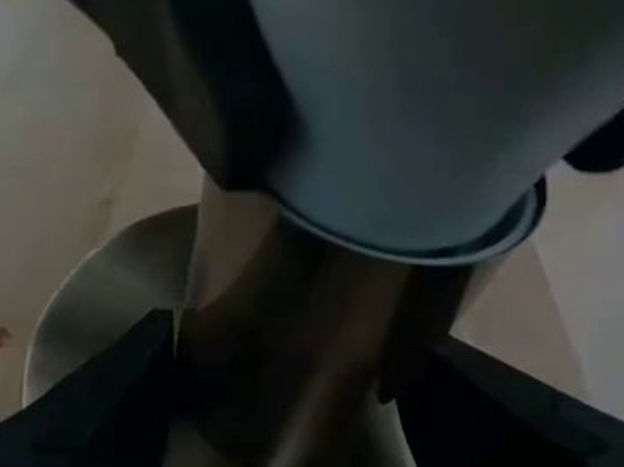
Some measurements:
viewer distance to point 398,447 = 111 millimeters.
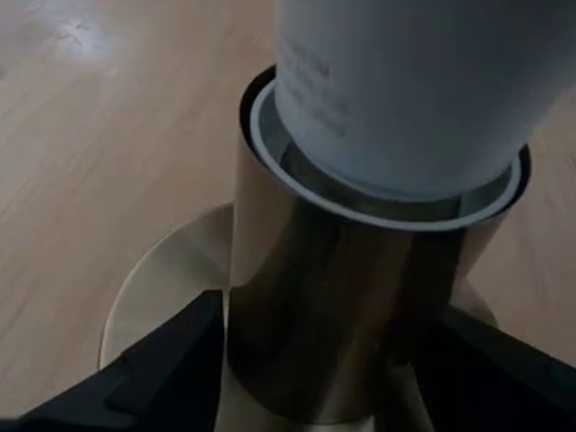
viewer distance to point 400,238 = 64 millimeters.
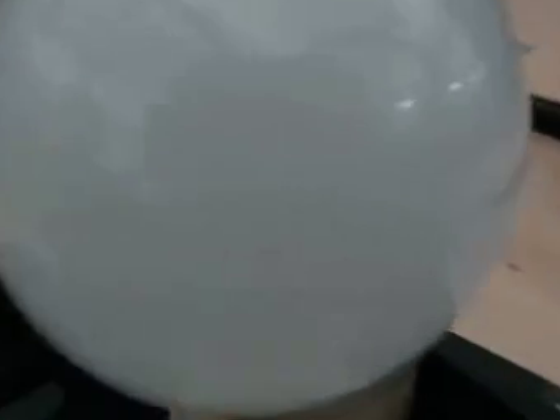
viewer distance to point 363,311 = 68 millimeters.
